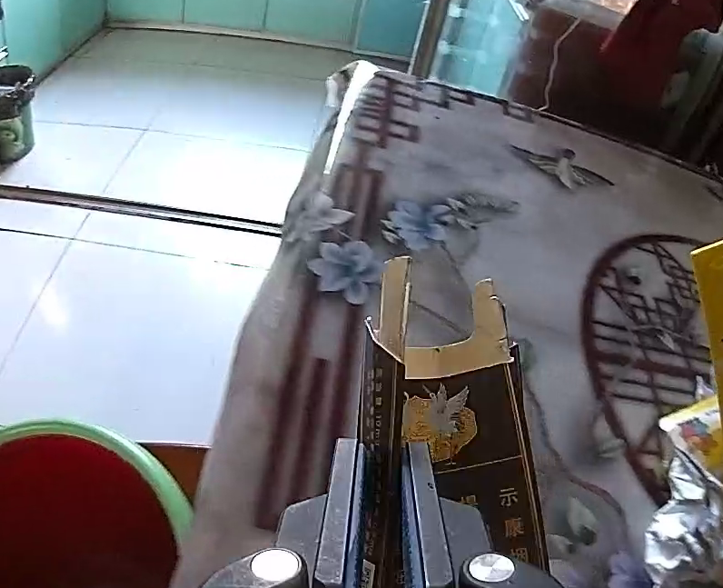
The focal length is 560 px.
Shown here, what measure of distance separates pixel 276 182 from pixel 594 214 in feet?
4.32

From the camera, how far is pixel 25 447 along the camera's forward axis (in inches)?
14.88

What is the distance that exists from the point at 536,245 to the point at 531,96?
858 millimetres

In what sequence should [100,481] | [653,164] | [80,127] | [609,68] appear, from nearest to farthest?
[100,481] < [653,164] < [609,68] < [80,127]

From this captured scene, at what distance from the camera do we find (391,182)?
20.88 inches

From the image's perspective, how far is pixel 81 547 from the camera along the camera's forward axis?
1.433 ft

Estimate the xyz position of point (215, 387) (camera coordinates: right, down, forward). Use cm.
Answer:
(-32.6, 20.7, 120.9)

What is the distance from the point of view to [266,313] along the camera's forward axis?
0.41 metres

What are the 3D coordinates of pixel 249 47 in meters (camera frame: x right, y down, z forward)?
(-0.538, -1.178, 2.462)

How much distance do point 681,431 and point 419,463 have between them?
11.78 inches

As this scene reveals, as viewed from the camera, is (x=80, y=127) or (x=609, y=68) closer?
(x=609, y=68)

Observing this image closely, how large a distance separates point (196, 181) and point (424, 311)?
143.7 centimetres

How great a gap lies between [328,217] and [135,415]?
854 mm

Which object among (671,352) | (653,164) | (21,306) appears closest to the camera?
(671,352)

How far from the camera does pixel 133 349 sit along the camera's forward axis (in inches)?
48.47

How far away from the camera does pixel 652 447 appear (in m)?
0.37

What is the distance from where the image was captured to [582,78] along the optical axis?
3.693 feet

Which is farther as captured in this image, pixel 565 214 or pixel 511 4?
pixel 511 4

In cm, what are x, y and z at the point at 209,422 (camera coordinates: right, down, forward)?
(-32.6, 27.2, 114.5)

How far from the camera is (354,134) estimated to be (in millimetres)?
576

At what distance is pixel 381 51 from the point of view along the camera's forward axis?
2.48 meters

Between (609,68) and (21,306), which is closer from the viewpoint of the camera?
(609,68)

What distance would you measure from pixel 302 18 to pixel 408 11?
512mm
